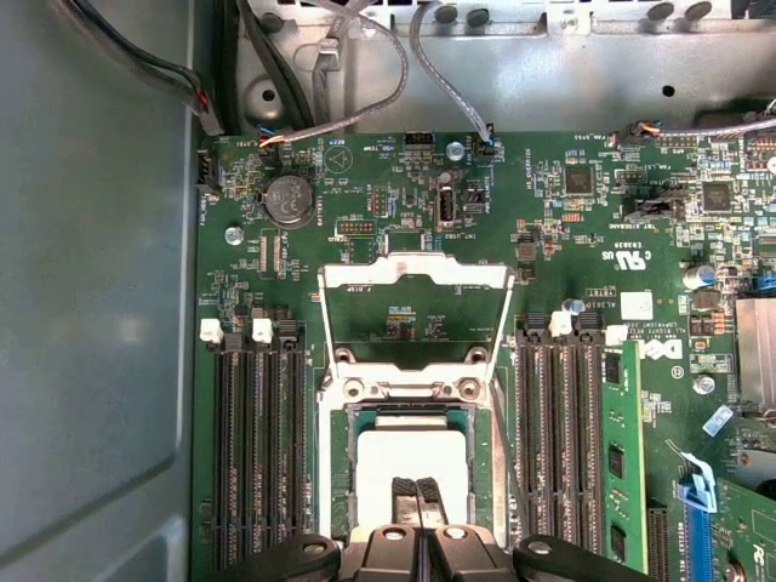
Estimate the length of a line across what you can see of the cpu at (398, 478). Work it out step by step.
True size ~ 4.4 cm
Edge pixels: (354, 478), (468, 478)
Apparent size = 468 - 354 = 114 px
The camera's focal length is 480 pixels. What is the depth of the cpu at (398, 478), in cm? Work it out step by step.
Distance = focal length * true size / apparent size = 480 * 4.4 / 114 = 18.5 cm
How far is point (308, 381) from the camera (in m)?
0.198
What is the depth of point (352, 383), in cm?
19.1
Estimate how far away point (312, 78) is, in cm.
22.5
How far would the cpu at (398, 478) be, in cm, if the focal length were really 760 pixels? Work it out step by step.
Distance = focal length * true size / apparent size = 760 * 4.4 / 114 = 29.3 cm
